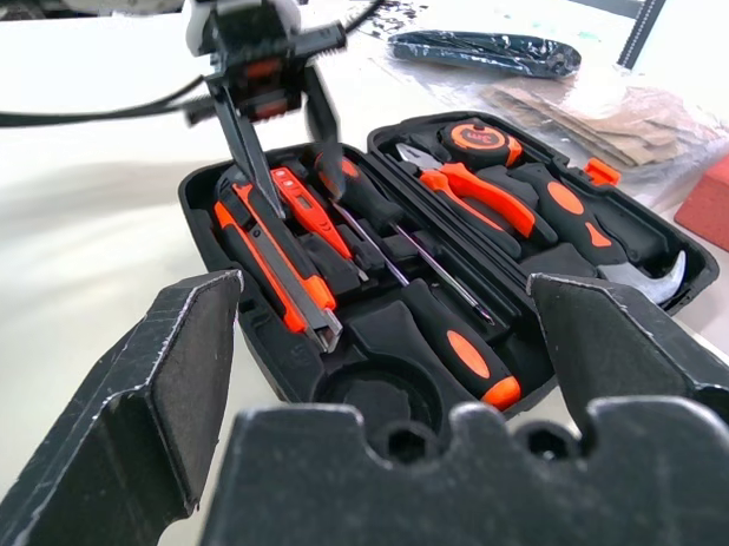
distance from camera to the orange-and-black utility knife @ (278, 275)? Report lengths in m.
0.258
Tell me how far into the scene pixel (454, 324) sits, measured from the camera. Report lengths in m.
0.247
How far back from the lens is pixel (262, 328)? Report lengths in m.
0.236
